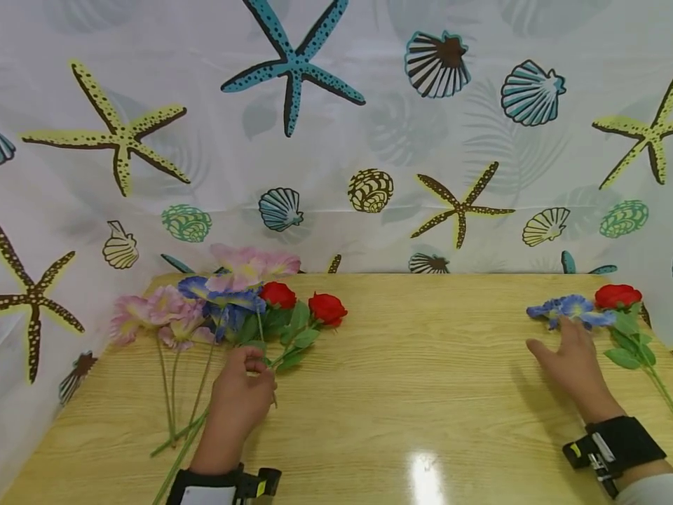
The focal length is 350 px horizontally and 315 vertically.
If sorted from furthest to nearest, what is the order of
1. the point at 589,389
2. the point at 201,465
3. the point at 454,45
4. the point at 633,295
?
the point at 633,295
the point at 454,45
the point at 589,389
the point at 201,465

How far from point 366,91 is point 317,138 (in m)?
0.109

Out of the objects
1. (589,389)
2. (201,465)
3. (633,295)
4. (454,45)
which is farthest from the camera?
(633,295)

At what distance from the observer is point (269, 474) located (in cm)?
42.6

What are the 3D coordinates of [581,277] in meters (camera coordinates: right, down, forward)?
(0.555, 0.064, 0.742)

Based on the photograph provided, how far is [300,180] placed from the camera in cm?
62.2

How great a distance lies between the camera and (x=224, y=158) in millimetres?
608

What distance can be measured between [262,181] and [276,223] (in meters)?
0.098

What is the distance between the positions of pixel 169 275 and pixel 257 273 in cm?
42.4

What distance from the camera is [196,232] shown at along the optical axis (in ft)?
2.319

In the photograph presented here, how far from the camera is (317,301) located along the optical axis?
64.5cm

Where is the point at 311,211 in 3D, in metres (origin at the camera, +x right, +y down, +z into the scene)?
(-0.046, -0.085, 0.665)

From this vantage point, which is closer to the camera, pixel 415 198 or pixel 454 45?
pixel 454 45

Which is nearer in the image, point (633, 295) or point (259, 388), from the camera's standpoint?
point (259, 388)

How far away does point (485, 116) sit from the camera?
1.710 ft

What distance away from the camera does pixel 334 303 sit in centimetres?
63.7

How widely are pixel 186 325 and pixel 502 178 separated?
2.009ft

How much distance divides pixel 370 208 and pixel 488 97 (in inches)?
10.93

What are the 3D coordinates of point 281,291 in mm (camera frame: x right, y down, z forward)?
(-102, 81, 672)

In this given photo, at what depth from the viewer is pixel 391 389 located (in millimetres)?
553

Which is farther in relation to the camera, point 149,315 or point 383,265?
point 383,265

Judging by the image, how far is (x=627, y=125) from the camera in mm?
517

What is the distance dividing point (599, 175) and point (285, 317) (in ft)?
2.092
